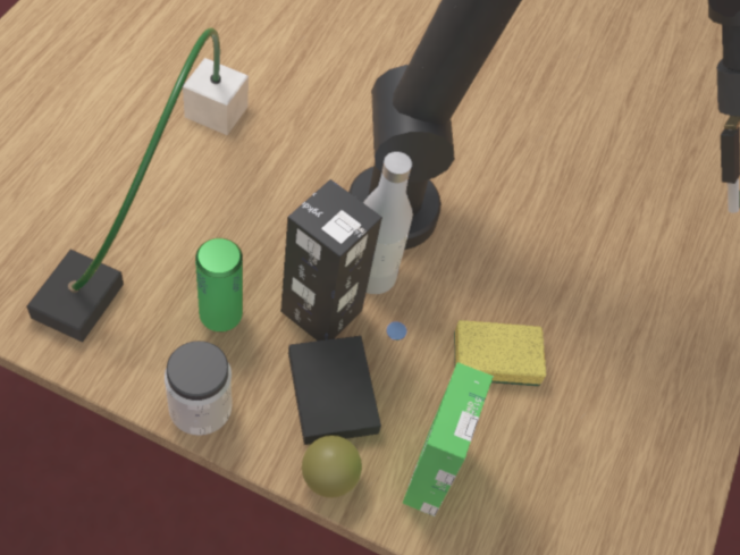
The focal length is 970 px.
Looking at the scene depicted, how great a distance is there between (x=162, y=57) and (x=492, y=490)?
773mm

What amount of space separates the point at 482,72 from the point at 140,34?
51.4cm

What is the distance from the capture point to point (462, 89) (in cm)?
106.0

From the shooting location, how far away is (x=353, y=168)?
52.85 inches

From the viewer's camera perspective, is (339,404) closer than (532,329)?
Yes

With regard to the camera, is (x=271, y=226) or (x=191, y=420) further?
(x=271, y=226)

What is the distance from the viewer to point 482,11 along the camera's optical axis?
95.9 cm

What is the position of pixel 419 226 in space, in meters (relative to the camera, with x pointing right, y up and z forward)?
(0.064, 0.066, 1.260)

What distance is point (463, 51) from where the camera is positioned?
1.004 metres

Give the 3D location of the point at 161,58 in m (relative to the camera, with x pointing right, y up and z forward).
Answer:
(-0.303, 0.318, 1.409)

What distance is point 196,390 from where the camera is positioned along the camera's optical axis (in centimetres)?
102.8

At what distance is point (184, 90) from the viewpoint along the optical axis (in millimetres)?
1306

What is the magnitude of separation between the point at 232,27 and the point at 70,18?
23.5cm

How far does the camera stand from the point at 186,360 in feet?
3.429

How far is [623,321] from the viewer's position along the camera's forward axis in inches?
49.62

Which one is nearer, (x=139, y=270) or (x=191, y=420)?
(x=191, y=420)

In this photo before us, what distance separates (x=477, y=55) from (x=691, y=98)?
24.22 inches
